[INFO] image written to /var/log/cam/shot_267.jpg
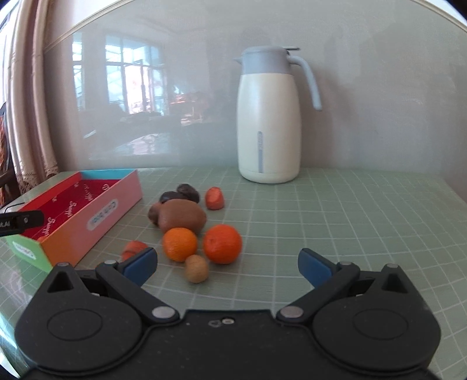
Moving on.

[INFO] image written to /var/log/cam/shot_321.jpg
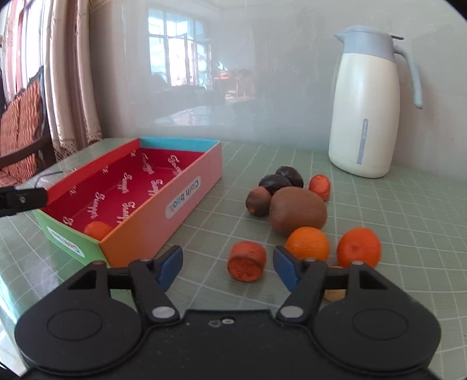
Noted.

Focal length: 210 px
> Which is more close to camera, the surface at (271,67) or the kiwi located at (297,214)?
the kiwi located at (297,214)
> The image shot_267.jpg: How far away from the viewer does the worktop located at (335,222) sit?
around 27.7cm
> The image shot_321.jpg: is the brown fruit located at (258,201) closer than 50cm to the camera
yep
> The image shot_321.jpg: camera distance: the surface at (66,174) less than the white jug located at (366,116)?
nope
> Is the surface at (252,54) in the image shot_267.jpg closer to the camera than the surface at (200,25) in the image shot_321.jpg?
yep
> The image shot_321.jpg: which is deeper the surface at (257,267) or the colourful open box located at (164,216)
the colourful open box located at (164,216)
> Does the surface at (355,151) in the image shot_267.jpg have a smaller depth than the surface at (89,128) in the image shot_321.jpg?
yep
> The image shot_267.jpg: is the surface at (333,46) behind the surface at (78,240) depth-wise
yep
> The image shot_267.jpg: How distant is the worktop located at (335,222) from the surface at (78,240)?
around 34.5cm
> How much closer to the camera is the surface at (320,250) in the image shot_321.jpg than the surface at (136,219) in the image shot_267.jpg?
15.8cm
